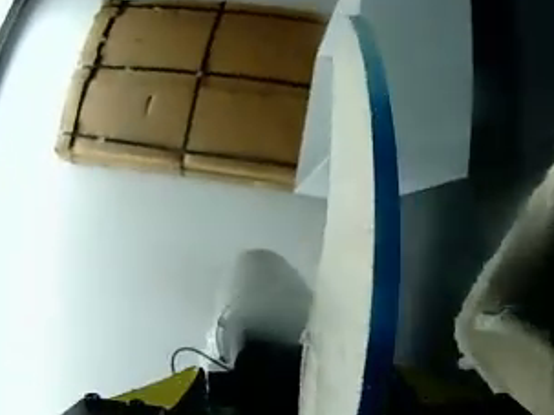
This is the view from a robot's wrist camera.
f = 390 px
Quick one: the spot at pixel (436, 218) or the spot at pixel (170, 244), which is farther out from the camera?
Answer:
the spot at pixel (170, 244)
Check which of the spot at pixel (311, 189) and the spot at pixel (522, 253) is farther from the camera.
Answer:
the spot at pixel (311, 189)
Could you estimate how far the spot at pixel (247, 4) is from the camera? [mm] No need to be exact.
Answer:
around 1593 mm
